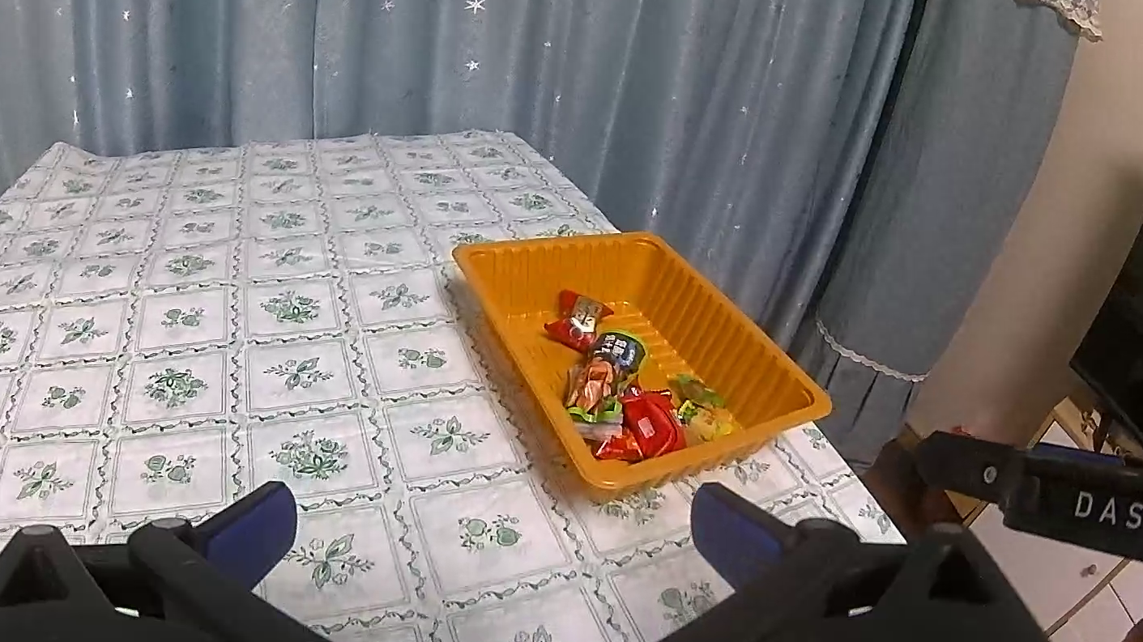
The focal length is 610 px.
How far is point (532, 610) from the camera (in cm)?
32.4
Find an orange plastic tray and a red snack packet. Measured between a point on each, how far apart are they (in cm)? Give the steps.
Orange plastic tray: at (693, 330), depth ≈ 52.4 cm
Red snack packet: at (575, 327), depth ≈ 51.4 cm
Offset across the image ≈ 10.9 cm
Depth offset = 52.4 − 51.4 = 1.0 cm
Straight-line distance = √(offset across the image² + depth offset²) = √(10.9² + 1.0²) = 10.9 cm
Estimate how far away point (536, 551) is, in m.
0.358
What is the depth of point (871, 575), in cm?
7.5
